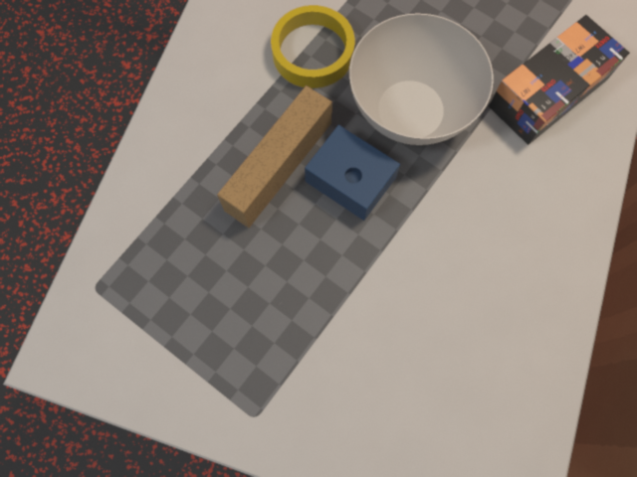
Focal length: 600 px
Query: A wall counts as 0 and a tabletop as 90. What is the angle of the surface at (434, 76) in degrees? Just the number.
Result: 36
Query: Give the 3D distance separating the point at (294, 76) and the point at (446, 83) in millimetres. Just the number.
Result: 169
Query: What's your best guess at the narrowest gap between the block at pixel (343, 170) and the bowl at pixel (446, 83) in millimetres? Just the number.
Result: 16
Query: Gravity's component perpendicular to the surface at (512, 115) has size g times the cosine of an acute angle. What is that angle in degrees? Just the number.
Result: 90
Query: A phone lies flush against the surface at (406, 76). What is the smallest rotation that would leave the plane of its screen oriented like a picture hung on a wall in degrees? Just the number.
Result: 39
